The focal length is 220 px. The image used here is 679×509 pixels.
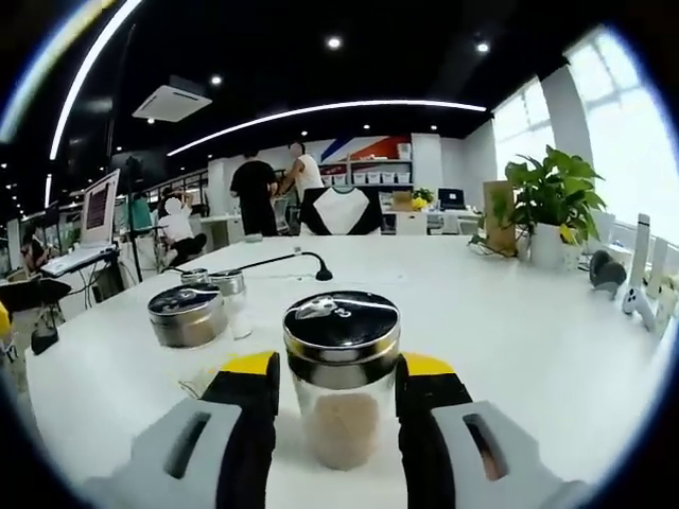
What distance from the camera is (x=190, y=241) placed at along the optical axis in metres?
1.995

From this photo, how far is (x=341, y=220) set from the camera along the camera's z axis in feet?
4.028

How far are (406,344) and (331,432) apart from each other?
0.176 meters

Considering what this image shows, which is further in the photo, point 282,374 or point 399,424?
point 282,374

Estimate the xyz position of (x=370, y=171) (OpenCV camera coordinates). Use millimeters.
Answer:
(741, -1850, 4663)

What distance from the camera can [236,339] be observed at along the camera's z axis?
261 millimetres

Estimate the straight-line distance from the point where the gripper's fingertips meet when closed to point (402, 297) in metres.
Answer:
0.271

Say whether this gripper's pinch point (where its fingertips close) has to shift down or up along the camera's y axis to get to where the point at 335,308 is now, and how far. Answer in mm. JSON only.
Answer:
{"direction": "up", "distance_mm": 32}

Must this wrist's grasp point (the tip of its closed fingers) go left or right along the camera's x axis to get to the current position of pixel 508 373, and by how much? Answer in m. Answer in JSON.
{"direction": "right", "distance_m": 0.171}

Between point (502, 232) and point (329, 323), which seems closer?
point (329, 323)

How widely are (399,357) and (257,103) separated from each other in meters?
4.222

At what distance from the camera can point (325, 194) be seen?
1274mm

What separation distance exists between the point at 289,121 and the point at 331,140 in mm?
1131

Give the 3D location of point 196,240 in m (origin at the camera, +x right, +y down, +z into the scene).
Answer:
(-1.500, -0.159, 2.057)

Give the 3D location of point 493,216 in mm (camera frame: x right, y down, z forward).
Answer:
(534, -130, 620)

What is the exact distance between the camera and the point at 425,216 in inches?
99.30

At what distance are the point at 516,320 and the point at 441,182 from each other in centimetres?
484.8

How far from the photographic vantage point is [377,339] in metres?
0.078

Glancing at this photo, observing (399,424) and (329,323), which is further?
(399,424)

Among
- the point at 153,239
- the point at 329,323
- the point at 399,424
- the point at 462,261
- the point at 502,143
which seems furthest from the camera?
the point at 502,143

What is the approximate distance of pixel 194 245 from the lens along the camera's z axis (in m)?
2.015

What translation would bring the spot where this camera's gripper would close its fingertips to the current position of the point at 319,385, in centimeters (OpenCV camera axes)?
(-1.8, -0.2, -4.7)

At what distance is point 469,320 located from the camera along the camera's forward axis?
0.277 m

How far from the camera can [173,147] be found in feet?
11.873

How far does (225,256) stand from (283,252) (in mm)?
224

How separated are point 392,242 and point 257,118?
3.926 m

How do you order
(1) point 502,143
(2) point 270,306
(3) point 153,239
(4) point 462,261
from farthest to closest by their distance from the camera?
(1) point 502,143
(3) point 153,239
(4) point 462,261
(2) point 270,306
